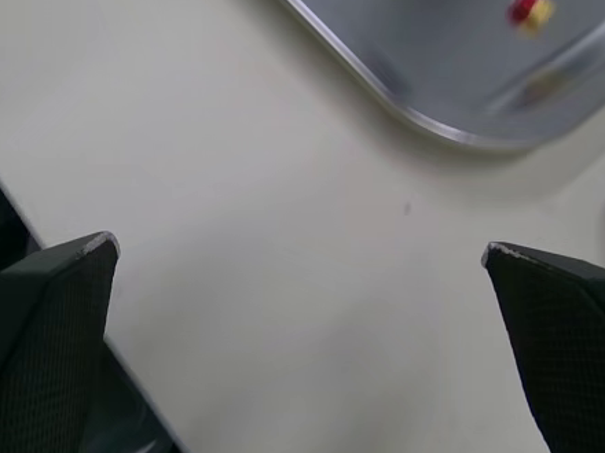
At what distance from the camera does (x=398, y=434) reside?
0.502 ft

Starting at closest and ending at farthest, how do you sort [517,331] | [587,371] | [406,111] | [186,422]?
[587,371], [517,331], [186,422], [406,111]

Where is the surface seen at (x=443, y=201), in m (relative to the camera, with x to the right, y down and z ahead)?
(0.048, -0.009, 0.189)

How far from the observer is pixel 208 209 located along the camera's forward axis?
0.177 m

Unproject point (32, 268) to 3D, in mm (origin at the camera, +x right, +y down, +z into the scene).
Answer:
(-39, 6, 74)

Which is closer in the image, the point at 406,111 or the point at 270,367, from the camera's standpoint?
the point at 270,367

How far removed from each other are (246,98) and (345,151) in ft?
0.136

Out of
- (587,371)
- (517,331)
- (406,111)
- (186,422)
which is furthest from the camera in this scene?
(406,111)

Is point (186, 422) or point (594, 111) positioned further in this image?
point (594, 111)

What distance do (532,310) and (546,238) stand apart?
10.8 centimetres

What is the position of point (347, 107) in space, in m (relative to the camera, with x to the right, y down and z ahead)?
(0.016, -0.044, 0.200)

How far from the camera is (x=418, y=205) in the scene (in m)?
0.187

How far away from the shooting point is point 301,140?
0.192 m

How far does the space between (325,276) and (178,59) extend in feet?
0.326

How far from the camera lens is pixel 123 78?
0.630 ft

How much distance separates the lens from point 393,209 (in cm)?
18.6

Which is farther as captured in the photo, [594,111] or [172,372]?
[594,111]

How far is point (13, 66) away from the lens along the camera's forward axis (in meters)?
0.188

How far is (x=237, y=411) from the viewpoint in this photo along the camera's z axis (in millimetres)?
154

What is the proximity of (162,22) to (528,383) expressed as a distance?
17.9cm

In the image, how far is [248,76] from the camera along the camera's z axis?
19.9 centimetres

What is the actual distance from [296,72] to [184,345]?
10.9 cm

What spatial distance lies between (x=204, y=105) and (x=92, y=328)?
0.124m
